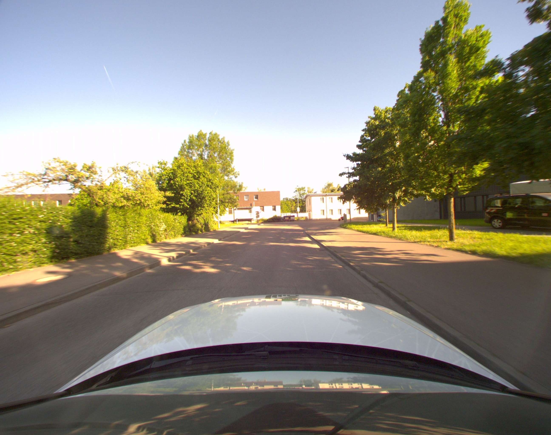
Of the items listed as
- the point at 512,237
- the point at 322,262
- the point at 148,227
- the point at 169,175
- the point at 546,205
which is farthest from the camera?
the point at 169,175

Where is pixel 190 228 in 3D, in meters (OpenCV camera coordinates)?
(-8.25, 1.07, 19.11)

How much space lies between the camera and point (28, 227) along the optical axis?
654cm

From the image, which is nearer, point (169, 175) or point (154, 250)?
point (154, 250)

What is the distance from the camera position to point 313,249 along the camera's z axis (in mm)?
9509

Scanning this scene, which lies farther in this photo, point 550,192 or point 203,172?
point 203,172

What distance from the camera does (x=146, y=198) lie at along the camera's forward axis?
10675mm

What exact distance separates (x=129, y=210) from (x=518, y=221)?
65.5 feet

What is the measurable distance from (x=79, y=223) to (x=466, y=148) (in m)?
12.6

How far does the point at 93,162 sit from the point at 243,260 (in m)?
7.04

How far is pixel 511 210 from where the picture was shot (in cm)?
1064

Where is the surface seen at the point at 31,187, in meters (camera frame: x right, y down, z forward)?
(-8.67, -1.01, 7.21)

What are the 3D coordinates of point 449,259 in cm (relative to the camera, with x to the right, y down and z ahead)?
(488, 121, 592)

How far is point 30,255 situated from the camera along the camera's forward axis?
676cm

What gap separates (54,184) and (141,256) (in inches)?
190

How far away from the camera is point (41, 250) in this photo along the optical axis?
702cm

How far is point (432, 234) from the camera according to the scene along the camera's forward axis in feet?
33.9

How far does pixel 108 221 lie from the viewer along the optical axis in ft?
31.3

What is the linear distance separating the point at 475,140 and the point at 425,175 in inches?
174

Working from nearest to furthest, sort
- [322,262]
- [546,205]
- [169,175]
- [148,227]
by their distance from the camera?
1. [322,262]
2. [546,205]
3. [148,227]
4. [169,175]

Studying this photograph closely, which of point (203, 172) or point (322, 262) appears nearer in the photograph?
point (322, 262)

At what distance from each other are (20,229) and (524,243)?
15420 mm

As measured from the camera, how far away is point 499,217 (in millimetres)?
11163
